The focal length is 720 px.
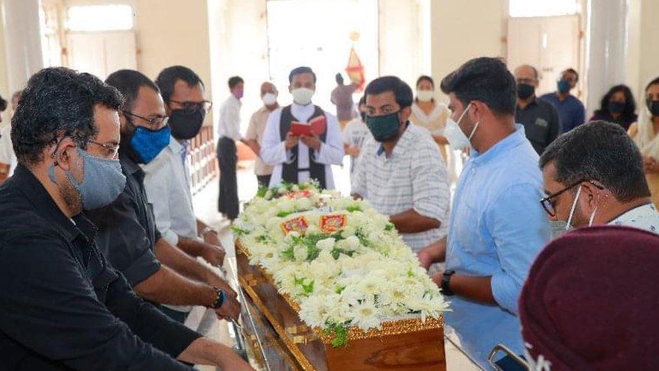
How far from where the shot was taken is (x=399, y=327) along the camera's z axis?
2.27 m

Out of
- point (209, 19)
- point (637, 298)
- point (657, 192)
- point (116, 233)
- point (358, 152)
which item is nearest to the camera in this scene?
point (637, 298)

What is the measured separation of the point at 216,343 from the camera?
233 centimetres

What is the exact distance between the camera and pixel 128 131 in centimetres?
335

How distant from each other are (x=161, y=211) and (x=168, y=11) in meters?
12.8

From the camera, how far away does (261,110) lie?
9.25 meters

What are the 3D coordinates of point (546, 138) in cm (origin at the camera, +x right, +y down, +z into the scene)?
(204, -44, 677)

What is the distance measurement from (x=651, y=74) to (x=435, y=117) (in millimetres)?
3915

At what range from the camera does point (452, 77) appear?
3.27m

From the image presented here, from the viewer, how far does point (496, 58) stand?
335 centimetres

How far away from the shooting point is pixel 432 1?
50.7ft

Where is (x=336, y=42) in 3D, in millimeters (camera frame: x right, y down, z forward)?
(186, -3757, 19022)

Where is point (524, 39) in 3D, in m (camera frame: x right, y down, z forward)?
(4.26, -3.18, 15.80)

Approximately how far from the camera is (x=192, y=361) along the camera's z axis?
235cm

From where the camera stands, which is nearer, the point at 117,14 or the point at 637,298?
the point at 637,298

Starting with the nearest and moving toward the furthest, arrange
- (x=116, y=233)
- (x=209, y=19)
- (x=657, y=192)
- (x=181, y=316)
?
(x=116, y=233) → (x=181, y=316) → (x=657, y=192) → (x=209, y=19)

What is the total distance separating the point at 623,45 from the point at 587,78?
0.51 metres

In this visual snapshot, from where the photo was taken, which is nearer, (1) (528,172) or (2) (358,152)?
(1) (528,172)

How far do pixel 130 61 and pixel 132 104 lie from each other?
13199mm

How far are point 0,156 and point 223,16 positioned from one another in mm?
10918

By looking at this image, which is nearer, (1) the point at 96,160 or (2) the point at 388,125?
(1) the point at 96,160

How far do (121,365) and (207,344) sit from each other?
1.63 feet

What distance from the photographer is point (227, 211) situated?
34.6ft
